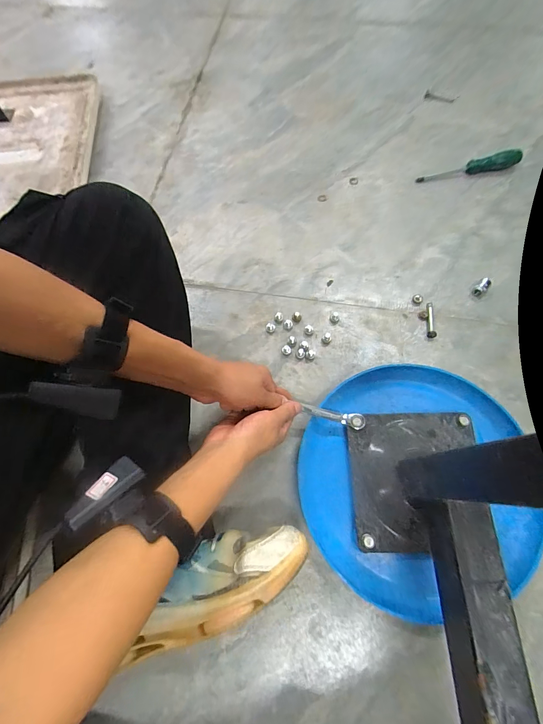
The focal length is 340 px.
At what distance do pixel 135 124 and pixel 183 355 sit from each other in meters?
0.674

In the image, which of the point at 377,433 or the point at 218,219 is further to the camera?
the point at 218,219

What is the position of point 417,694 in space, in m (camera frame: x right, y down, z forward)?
(0.157, 0.357, 0.362)

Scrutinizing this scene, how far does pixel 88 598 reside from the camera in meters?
0.218

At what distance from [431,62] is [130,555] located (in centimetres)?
105.0

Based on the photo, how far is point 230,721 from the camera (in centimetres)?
35.6

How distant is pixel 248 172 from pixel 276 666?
749 millimetres

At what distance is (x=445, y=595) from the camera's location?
0.351m

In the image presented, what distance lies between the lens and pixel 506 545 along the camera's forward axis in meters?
0.415

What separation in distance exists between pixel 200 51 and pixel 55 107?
1.280 ft

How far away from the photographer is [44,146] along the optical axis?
672mm

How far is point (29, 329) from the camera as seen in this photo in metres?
0.255

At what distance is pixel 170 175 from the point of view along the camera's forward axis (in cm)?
66.5

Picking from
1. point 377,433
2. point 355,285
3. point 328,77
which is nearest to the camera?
point 377,433

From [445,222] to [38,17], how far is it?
3.960 ft

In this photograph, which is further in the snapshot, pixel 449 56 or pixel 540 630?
pixel 449 56

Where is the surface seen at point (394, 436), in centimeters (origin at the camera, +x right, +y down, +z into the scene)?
(15.8, 9.6, 43.3)

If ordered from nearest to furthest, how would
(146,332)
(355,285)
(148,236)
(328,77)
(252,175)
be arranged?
1. (146,332)
2. (148,236)
3. (355,285)
4. (252,175)
5. (328,77)

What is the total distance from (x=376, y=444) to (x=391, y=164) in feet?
1.765

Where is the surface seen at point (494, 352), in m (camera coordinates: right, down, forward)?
(0.331, -0.015, 0.502)

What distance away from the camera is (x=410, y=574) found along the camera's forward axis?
0.397 meters

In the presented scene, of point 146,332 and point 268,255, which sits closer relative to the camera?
point 146,332

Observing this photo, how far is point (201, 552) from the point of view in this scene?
353 mm
